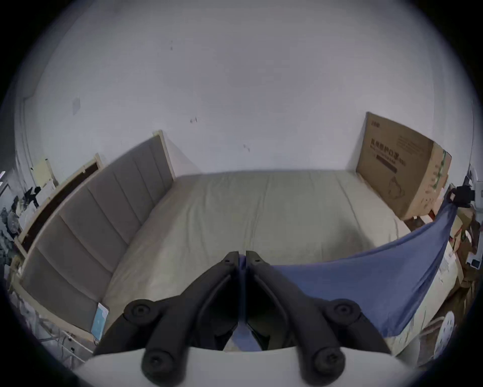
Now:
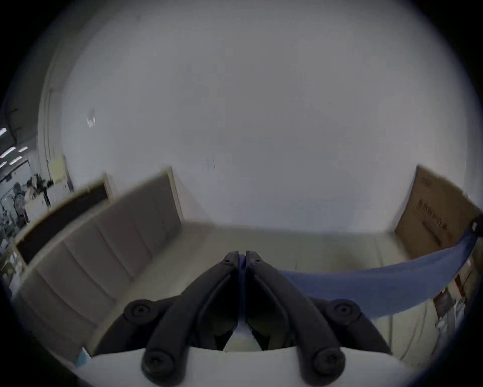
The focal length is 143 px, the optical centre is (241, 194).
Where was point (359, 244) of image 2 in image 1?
[320, 183]
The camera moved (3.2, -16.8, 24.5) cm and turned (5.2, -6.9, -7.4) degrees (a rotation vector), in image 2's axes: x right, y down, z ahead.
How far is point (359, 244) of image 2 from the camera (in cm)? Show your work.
Same point in image 1: (320, 183)
Lens distortion: too large to triangulate
Estimated depth: about 50.1 cm
